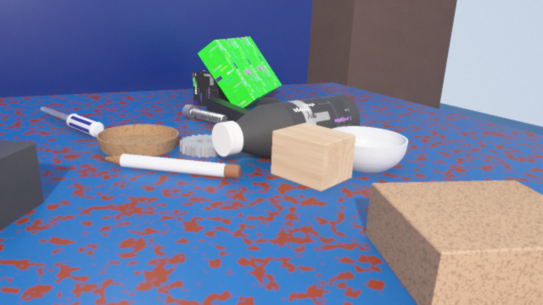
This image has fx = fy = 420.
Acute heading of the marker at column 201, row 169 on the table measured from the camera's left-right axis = 10°
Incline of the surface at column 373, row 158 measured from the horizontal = 77°
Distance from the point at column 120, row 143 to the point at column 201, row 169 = 0.12 meters
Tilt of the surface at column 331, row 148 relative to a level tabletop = 89°
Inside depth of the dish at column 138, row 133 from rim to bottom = 0.01 meters
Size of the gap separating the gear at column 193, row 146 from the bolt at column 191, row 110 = 0.06 meters
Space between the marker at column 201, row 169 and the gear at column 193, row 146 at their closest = 0.04 meters
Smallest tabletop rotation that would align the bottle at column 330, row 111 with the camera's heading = 49°
